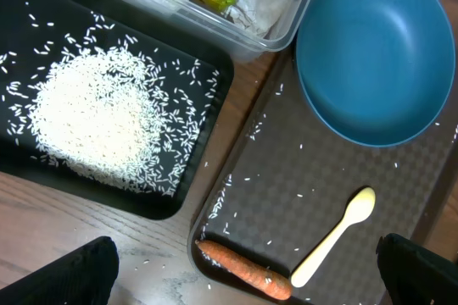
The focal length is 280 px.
Query: In this image, how far are the gripper's fingertips from the black tray at (x=2, y=28)? Report lengths in centimeters.
Result: 33.7 centimetres
Query: Vertically, in the tool's frame, how far is it from the tool tip's line to the dark blue plate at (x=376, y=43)? Report lengths in centimeters.
Result: up: 4.4 centimetres
Query: Would lining up on the dark blue plate mean heading right? True or false?
Result: true
